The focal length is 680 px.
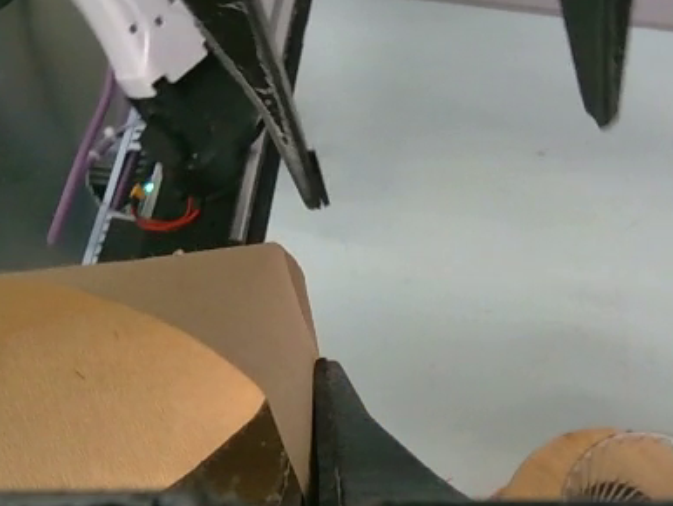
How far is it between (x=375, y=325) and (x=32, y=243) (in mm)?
304

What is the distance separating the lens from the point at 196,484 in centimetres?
8.0

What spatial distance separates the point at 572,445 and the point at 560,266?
0.238 m

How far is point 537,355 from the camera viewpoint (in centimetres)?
55.5

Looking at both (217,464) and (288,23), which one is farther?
(288,23)

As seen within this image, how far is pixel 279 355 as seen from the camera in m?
0.130

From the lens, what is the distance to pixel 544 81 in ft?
2.246

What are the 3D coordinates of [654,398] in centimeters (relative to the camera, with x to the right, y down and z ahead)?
(25.4, 11.7, 54.2)

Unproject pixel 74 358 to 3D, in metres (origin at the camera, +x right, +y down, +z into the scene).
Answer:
(-0.050, 0.020, 0.127)

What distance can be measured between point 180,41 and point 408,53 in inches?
11.42

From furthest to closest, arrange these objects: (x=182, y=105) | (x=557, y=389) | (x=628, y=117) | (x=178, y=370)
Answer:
(x=628, y=117) > (x=557, y=389) > (x=182, y=105) > (x=178, y=370)

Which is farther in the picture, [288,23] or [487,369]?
[288,23]

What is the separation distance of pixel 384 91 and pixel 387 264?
185 millimetres

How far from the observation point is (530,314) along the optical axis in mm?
571

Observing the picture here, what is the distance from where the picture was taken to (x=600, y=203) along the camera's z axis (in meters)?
0.623

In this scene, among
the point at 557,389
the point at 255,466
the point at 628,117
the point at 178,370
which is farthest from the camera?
the point at 628,117

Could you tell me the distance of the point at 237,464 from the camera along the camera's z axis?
0.087 meters

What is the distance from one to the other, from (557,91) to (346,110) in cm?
20.8

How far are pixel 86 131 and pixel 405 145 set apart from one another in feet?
0.977

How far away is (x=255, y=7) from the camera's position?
0.179 metres

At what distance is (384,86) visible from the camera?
67.4cm

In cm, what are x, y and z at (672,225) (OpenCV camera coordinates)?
(29.9, -2.4, 61.5)
